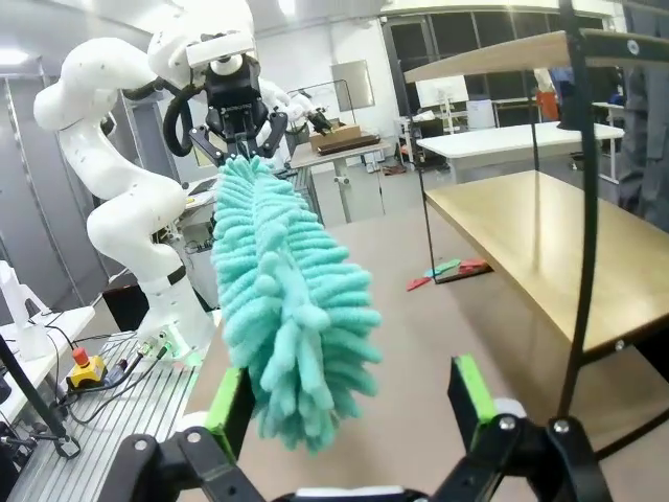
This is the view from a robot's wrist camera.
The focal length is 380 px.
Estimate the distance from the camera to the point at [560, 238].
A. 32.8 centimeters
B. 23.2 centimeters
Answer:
A. 32.8 centimeters
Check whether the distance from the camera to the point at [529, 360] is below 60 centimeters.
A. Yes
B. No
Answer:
A. Yes
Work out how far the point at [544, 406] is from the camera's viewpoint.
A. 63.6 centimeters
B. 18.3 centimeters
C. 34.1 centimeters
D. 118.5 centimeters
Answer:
C. 34.1 centimeters
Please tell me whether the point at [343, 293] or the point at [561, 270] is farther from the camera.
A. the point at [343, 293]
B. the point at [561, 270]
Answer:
B. the point at [561, 270]
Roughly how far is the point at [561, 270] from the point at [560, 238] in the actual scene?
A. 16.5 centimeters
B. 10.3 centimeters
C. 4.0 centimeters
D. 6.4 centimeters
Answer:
D. 6.4 centimeters
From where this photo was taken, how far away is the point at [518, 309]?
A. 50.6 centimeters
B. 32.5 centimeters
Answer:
A. 50.6 centimeters
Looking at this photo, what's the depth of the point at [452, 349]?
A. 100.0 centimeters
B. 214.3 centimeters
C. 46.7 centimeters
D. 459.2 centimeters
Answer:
C. 46.7 centimeters
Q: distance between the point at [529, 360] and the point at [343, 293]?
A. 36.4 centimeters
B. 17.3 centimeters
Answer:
A. 36.4 centimeters
